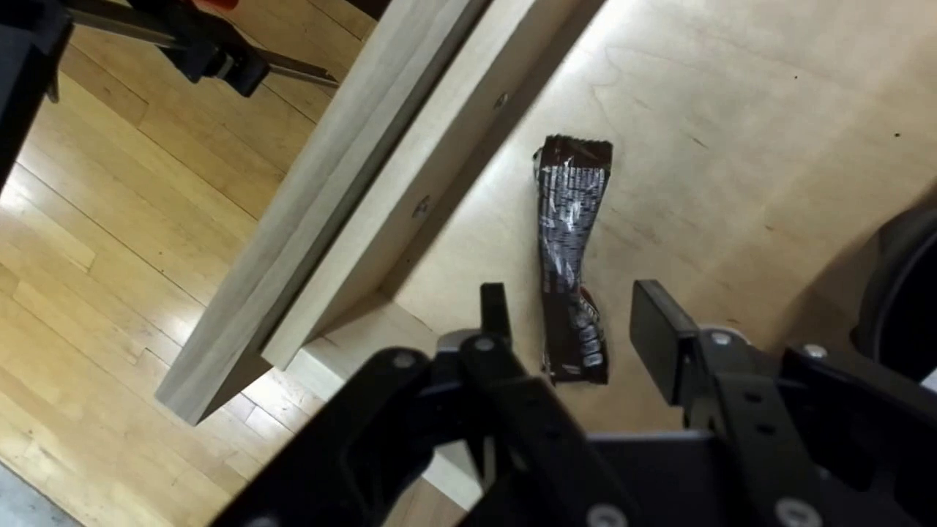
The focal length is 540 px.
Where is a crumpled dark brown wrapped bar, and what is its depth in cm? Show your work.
Position in the image: (575, 219)
Opposite edges: (569, 381), (573, 137)
Size in the image = sqrt((573 - 569)**2 + (381 - 137)**2) = 244 px
Actual size ~ 12.4 cm
Distance = focal length * actual size / size in the image = 540 * 12.4 / 244 = 27.4 cm
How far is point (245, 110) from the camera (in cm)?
102.6
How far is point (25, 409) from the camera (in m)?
1.26
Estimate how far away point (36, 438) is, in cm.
127.3
